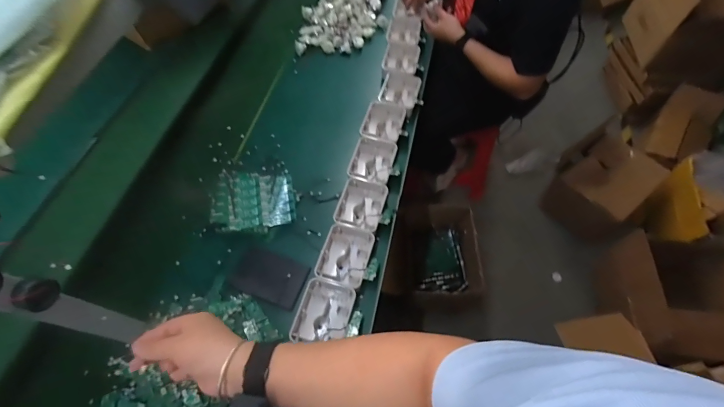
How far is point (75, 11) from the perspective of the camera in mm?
437

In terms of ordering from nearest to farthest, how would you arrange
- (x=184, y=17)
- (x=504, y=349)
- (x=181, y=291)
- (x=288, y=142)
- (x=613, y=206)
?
1. (x=504, y=349)
2. (x=184, y=17)
3. (x=181, y=291)
4. (x=288, y=142)
5. (x=613, y=206)

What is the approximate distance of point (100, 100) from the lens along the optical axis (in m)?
0.942

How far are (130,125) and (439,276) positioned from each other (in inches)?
43.82

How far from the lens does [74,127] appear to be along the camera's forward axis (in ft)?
2.843

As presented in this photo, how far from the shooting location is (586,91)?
4.846 ft

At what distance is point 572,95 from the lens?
1497 millimetres

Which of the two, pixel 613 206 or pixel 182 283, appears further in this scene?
pixel 613 206

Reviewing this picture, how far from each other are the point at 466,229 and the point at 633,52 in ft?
4.275

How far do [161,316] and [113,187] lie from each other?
1.613 feet

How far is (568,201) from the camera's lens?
1.419m

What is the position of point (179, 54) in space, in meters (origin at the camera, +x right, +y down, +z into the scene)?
(-0.612, -0.502, 1.162)

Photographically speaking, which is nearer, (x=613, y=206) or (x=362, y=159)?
(x=362, y=159)

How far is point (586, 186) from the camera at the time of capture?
4.535 ft

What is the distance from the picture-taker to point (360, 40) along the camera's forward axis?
1067 millimetres

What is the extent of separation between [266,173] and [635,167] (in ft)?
4.760

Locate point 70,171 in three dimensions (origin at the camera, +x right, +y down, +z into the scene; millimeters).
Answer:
(-709, -79, 841)

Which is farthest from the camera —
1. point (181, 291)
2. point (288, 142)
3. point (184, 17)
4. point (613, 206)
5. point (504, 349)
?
point (613, 206)

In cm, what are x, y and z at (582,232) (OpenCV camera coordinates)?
(89.9, 12.0, 140.9)

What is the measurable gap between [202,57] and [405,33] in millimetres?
710

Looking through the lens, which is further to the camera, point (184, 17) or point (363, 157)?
point (363, 157)

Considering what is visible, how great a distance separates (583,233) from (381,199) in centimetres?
105.5

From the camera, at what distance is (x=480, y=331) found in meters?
1.243
